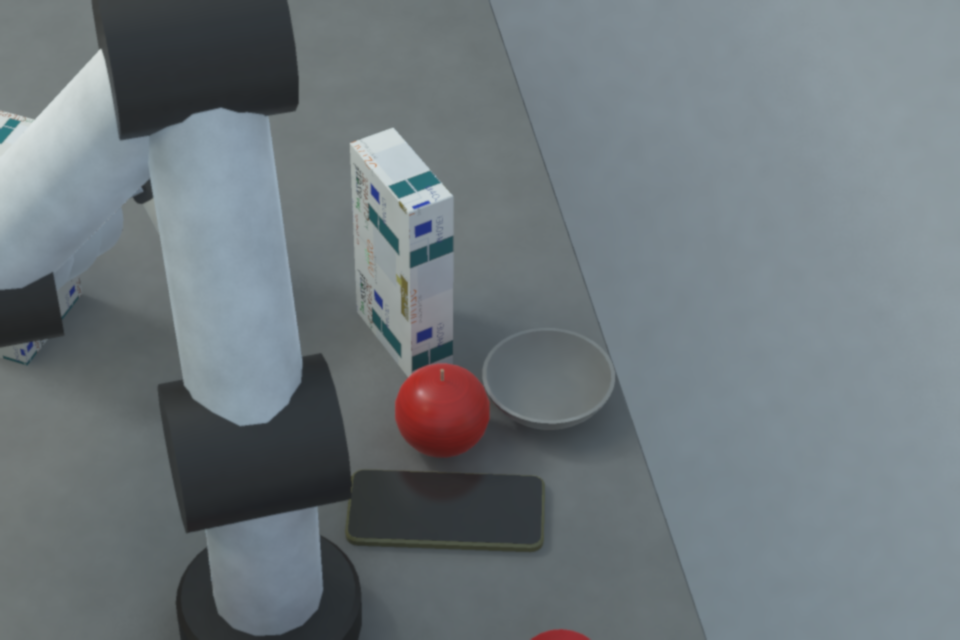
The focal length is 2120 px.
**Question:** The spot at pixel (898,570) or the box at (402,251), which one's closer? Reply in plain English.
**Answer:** The nearer one is the box at (402,251).

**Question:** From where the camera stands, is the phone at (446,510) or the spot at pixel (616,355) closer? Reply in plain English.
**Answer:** Closer: the phone at (446,510)

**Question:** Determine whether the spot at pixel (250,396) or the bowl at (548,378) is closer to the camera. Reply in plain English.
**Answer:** It's the spot at pixel (250,396).

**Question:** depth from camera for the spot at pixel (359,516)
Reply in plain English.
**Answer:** Depth: 155 cm.

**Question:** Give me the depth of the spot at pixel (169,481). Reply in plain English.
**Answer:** The depth is 158 cm.

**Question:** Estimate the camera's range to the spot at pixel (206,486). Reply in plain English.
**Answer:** Somewhere near 130 cm.

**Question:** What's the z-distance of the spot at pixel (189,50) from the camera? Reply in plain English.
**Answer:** I'd estimate 120 cm.

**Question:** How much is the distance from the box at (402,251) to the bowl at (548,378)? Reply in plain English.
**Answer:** Approximately 17 cm.

